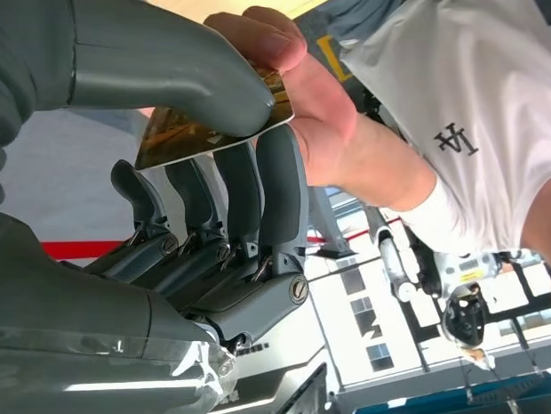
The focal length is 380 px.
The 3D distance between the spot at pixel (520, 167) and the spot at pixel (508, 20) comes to 8 in.
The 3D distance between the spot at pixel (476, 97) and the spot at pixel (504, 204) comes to 6 in.
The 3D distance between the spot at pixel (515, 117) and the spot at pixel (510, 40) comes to 4 in.
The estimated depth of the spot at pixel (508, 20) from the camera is 22 in.
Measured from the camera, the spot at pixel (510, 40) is 22 in away.
